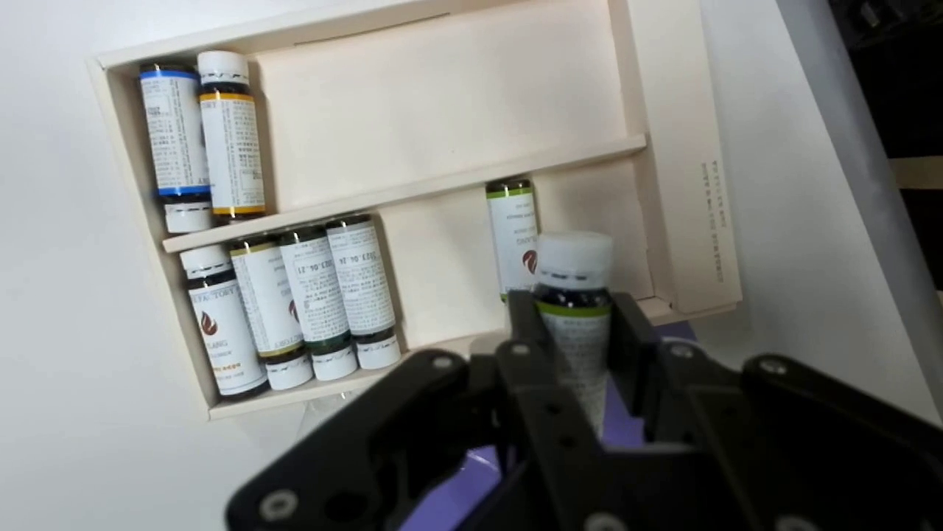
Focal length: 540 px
For my lab report, what is the width of the emblem-marked bottle at (168, 80)?
2.4 cm, roughly.
length the emblem-marked bottle at (168, 80) please
My estimate is 7.9 cm.
camera to the emblem-marked bottle at (168, 80) distance pls
25.3 cm or so.
